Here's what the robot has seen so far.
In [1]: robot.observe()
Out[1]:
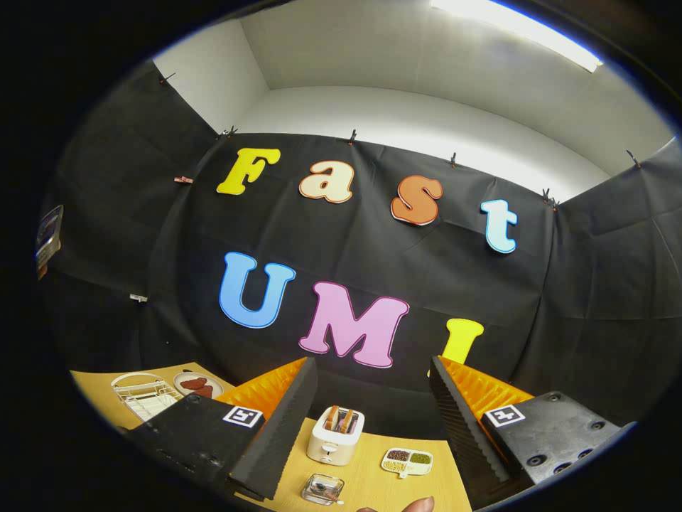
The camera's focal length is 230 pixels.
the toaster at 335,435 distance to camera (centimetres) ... 41
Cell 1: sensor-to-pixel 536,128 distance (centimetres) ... 109
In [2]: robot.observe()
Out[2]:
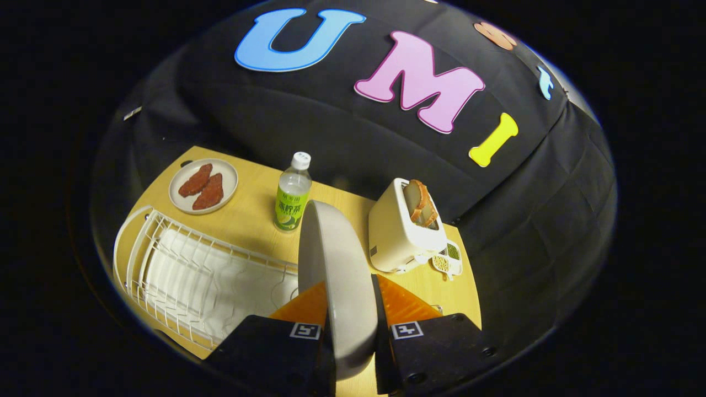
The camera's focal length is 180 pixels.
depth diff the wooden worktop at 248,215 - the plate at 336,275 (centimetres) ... 26
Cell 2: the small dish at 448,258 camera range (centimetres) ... 49
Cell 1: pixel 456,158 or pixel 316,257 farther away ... pixel 456,158
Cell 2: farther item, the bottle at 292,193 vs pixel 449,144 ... pixel 449,144
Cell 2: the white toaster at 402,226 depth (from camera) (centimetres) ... 32
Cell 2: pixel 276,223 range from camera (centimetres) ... 35
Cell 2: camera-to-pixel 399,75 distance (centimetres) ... 34
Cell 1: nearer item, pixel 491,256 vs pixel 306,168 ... pixel 491,256
